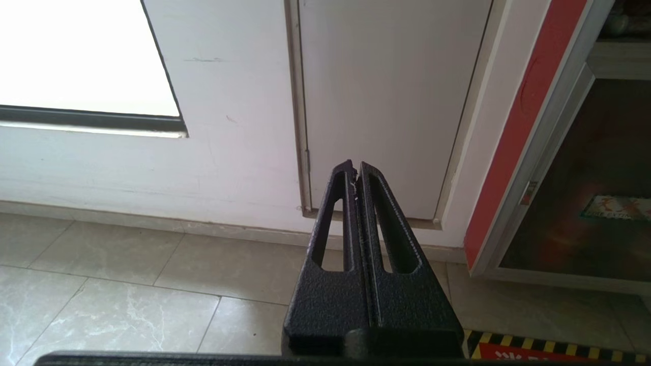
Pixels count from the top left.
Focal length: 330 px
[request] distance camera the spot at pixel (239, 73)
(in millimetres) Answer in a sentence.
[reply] Measured from the camera, the spot at pixel (239, 73) is 1014 millimetres away.
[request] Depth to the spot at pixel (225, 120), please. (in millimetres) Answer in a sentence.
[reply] The camera sees the spot at pixel (225, 120) at a depth of 1134 millimetres.
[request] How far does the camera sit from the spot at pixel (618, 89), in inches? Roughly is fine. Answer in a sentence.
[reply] The spot at pixel (618, 89) appears at a camera distance of 28 inches.
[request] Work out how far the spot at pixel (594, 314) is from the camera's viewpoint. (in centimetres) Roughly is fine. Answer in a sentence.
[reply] The spot at pixel (594, 314) lies at roughly 121 centimetres from the camera.
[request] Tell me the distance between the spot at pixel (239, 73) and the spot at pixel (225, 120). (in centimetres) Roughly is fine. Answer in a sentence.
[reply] As the crow flies, the spot at pixel (239, 73) to the spot at pixel (225, 120) is 19 centimetres.
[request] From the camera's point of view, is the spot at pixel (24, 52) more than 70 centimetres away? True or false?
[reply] True.
